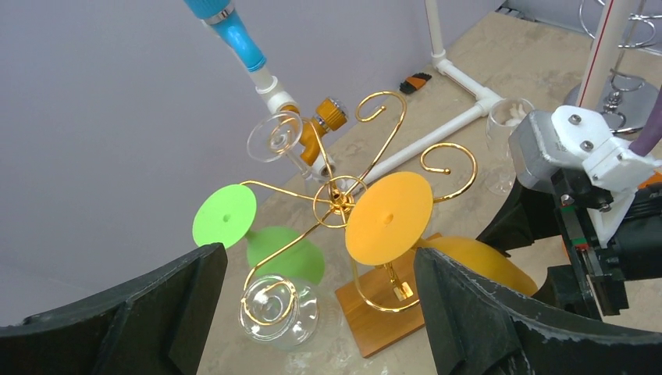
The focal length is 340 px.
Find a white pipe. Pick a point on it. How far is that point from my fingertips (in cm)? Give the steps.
Where the fingertips would meet: at (318, 244), depth ~ 14.8 cm
White pipe: at (614, 17), depth ~ 36.2 cm
Forward = object depth - fingertip depth = 36.2 - 14.8 = 21.4 cm
Right of the fingertips ~ 31.2 cm
Down from the fingertips ~ -21.0 cm
Straight-line distance = sqrt(forward**2 + right**2 + down**2) = sqrt(21.4**2 + 31.2**2 + (-21.0)**2) = 43.3 cm
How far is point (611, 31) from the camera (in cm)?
37.5
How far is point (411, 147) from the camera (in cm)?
69.6
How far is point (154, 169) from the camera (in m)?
0.610
